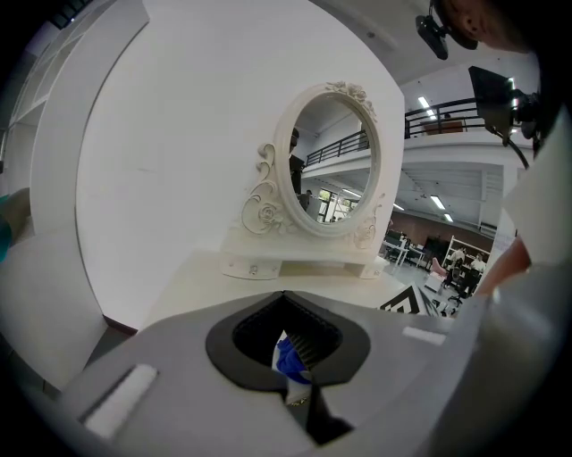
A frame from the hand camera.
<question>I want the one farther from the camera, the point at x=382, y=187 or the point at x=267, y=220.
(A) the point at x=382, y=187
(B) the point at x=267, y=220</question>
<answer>A</answer>
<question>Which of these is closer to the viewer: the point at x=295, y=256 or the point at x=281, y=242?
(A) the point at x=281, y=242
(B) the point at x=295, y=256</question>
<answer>B</answer>
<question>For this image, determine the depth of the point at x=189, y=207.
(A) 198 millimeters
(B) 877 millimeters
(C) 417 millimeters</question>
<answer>C</answer>
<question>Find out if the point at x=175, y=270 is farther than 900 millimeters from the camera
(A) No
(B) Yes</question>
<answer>A</answer>
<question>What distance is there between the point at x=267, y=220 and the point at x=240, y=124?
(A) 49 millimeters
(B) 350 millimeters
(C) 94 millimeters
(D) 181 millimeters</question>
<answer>B</answer>
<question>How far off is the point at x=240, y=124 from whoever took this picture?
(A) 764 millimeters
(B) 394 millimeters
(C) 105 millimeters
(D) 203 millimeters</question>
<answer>B</answer>
